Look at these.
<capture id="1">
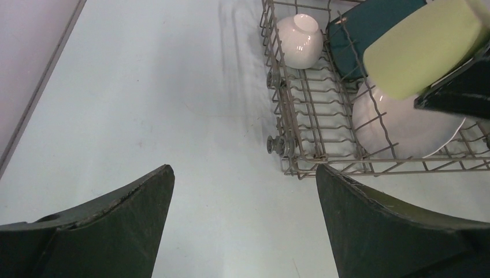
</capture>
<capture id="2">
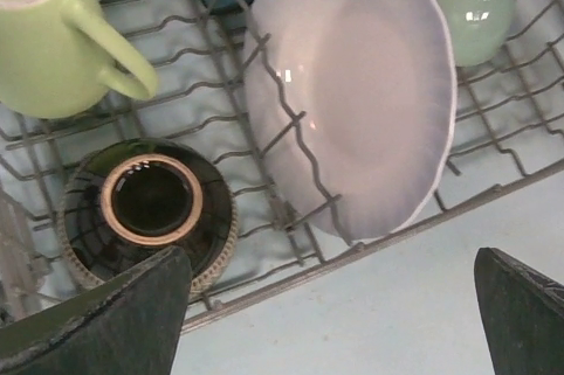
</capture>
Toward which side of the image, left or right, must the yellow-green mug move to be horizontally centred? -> right
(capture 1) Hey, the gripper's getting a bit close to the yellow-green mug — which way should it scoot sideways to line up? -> right
